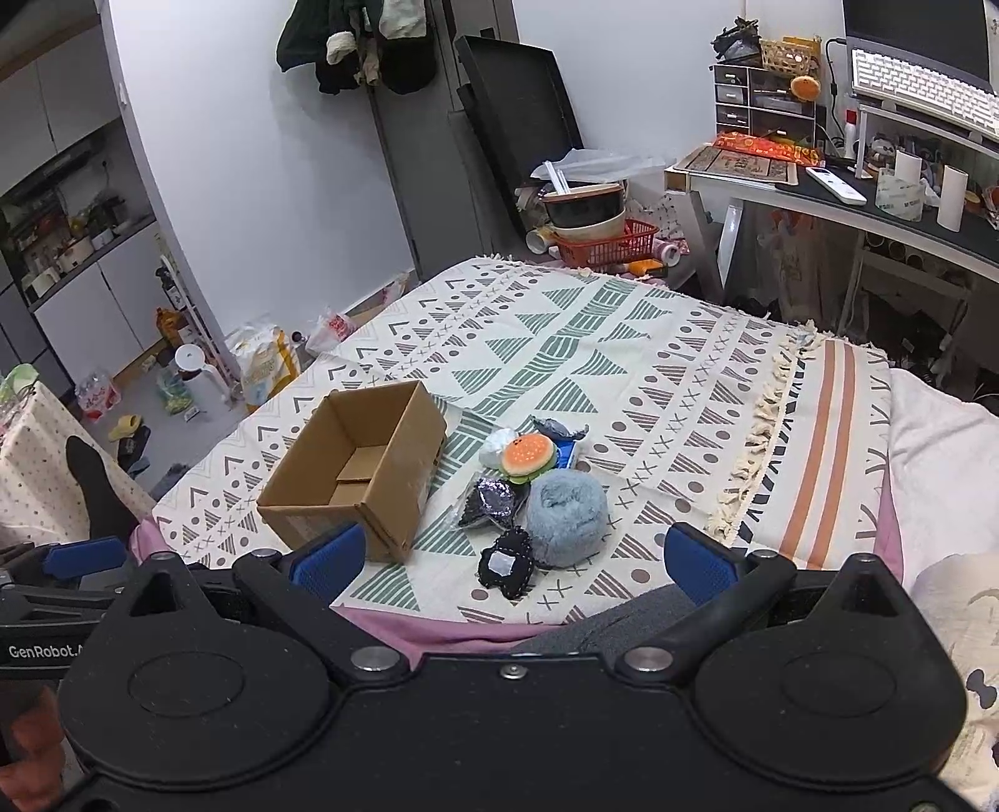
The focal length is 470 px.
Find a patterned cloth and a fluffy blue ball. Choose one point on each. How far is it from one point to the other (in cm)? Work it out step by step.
Patterned cloth: at (667, 376), depth ≈ 60.7 cm
Fluffy blue ball: at (567, 503), depth ≈ 43.2 cm
Difference across the image ≈ 20.7 cm
Depth difference = 60.7 − 43.2 = 17.5 cm
Distance = √(difference across the image² + depth difference²) = √(20.7² + 17.5²) = 27.1 cm
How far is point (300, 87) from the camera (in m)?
1.253
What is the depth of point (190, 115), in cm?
100.0
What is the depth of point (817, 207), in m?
0.522
